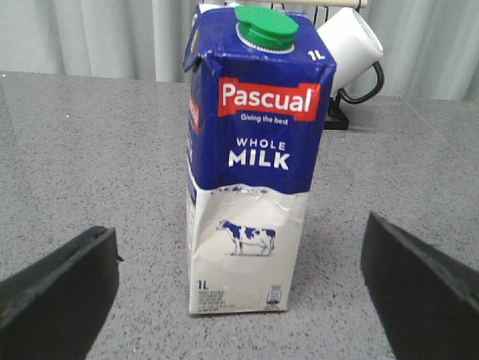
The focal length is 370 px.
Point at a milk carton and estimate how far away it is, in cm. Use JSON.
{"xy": [260, 63], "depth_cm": 18.2}
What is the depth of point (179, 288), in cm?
29.1
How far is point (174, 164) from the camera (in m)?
0.445
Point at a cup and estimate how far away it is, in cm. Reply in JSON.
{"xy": [353, 44], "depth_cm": 46.1}
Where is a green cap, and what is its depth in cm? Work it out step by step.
Location: (272, 30)
Edges: (237, 18), (295, 37)
Apparent span = √((295 - 237)² + (37 - 18)²) = 61 px
Physical span ≈ 3.1 cm
Distance from the camera = focal length × physical span / apparent span = 370 × 3.1 / 61 = 18.8 cm
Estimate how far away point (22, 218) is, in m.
0.347
